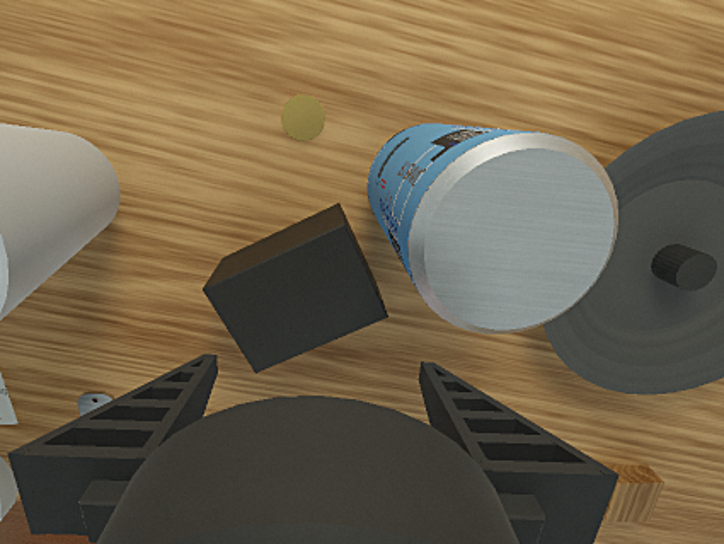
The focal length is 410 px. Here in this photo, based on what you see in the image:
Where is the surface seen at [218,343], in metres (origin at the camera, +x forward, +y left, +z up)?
(0.268, 0.097, -0.048)

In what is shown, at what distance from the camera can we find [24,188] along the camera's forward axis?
0.456 ft

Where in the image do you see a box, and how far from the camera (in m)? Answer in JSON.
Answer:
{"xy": [295, 290], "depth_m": 0.206}

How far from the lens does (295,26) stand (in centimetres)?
20.9

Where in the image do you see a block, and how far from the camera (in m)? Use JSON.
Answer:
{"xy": [634, 493], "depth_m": 0.330}

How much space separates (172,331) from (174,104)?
14.0cm

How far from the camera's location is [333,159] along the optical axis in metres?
0.23

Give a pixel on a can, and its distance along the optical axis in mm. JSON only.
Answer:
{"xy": [494, 222], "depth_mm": 129}

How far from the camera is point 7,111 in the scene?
20.6cm

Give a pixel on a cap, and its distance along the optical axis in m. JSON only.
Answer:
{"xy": [683, 266], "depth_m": 0.257}

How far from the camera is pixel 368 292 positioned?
211 mm

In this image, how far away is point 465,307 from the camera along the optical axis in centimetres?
13.8

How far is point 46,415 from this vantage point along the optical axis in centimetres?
27.4

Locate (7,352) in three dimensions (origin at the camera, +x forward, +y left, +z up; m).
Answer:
(0.254, 0.237, -0.053)

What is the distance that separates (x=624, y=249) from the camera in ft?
0.89

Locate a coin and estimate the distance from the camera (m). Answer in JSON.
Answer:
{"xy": [304, 118], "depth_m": 0.223}
